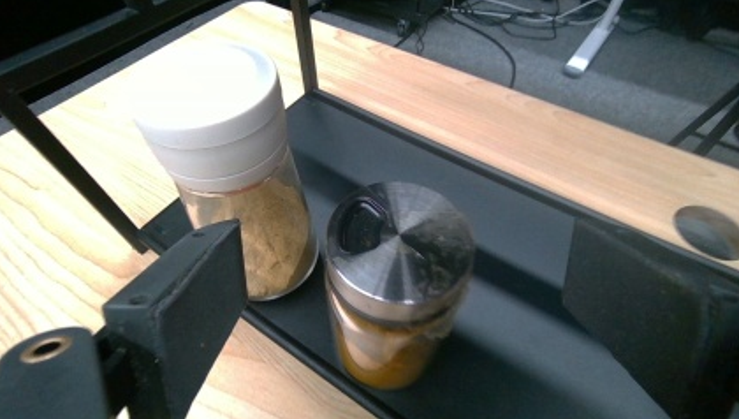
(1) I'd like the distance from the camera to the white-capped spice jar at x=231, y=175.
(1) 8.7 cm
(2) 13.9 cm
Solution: 2
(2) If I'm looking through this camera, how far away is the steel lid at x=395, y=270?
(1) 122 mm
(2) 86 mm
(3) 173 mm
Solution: 1
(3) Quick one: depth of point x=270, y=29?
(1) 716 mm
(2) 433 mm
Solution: 2
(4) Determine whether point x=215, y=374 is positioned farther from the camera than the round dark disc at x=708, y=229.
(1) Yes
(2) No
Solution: 2
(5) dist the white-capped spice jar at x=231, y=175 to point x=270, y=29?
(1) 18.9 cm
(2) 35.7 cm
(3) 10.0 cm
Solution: 2
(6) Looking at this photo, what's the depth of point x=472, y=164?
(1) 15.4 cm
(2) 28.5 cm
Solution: 2
